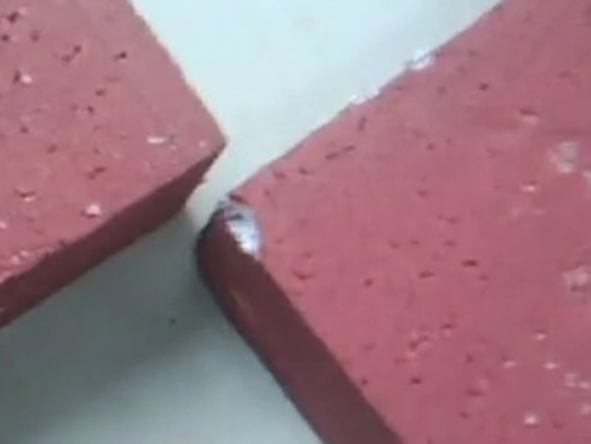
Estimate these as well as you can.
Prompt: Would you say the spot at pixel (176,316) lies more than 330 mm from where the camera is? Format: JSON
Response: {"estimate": false}

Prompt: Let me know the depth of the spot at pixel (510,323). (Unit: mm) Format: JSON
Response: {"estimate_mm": 201}

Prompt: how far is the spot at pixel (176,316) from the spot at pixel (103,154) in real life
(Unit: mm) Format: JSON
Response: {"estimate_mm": 54}

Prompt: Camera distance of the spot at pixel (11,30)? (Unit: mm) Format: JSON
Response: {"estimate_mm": 188}

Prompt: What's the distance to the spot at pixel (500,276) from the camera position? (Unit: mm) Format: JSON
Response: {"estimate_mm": 203}

